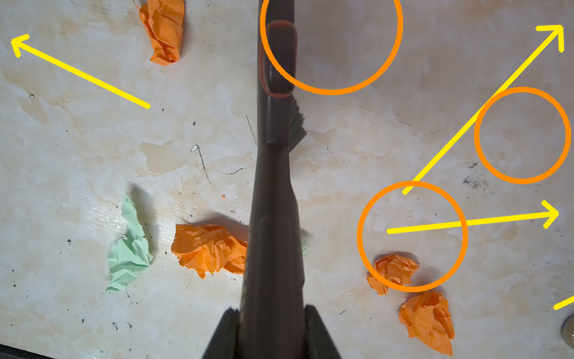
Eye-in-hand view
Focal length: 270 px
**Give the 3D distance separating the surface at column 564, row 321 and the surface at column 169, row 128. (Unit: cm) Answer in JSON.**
{"result_cm": 45.1}

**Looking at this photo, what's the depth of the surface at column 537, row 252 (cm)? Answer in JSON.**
{"result_cm": 30.1}

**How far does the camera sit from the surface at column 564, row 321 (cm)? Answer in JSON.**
{"result_cm": 32.2}

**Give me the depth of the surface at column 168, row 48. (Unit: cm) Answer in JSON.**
{"result_cm": 21.5}

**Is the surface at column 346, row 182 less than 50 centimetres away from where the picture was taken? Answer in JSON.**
{"result": true}

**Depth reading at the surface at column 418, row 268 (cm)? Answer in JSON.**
{"result_cm": 29.0}

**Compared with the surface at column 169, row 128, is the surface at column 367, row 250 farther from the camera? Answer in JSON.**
{"result": true}

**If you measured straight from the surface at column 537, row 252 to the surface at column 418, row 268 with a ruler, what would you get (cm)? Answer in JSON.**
{"result_cm": 12.5}

